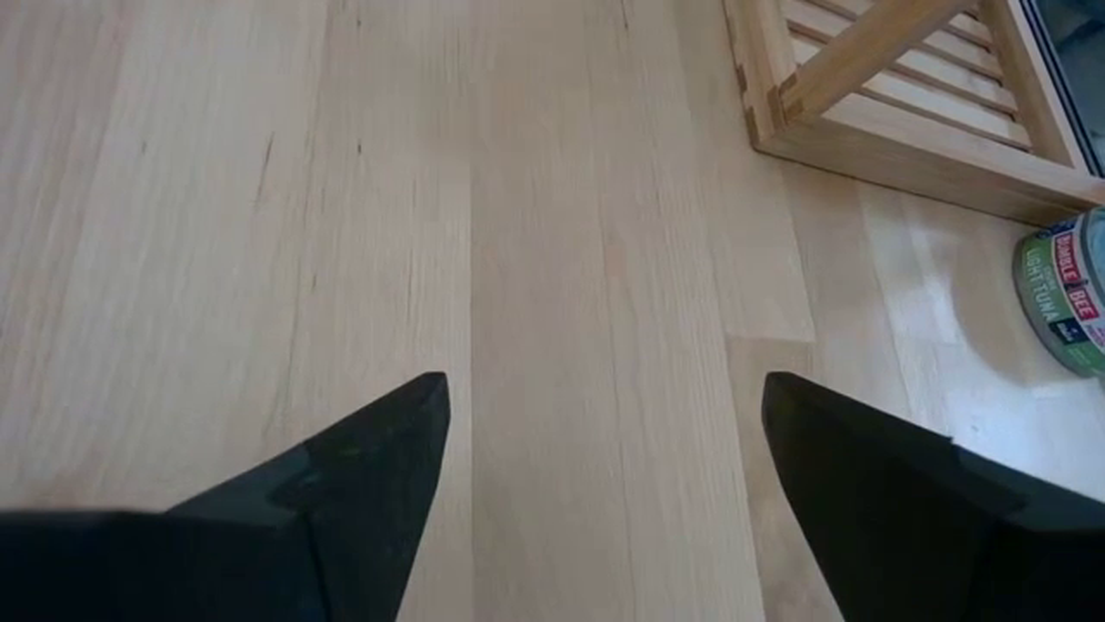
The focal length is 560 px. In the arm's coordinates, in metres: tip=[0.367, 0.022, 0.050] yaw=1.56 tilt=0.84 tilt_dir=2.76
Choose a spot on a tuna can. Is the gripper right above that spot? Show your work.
Tuna can: pixel (1060, 253)
Spot straight below the gripper: (515, 451)
Error right in the image ≈ 0.284 m
Error up in the image ≈ 0.114 m
Image right, in the arm's axes = (cos(yaw), sin(yaw)) = (cos(1.56), sin(1.56)) = (0.011, 1.000)
Image up, in the arm's axes = (-sin(yaw), cos(yaw)) = (-1.000, 0.011)
Move = error right · image right + error up · image up = 0.284 · (0.011, 1.000) + 0.114 · (-1.000, 0.011) = (-0.111, 0.285) m
Target = tip + move = (0.367, 0.022) + (-0.111, 0.285) = (0.256, 0.307) m
Length of the move = √((-0.111)² + 0.285²) = 0.306 m
Lined up (within 0.02 m)? 0.306 ≥ 0.02, so no
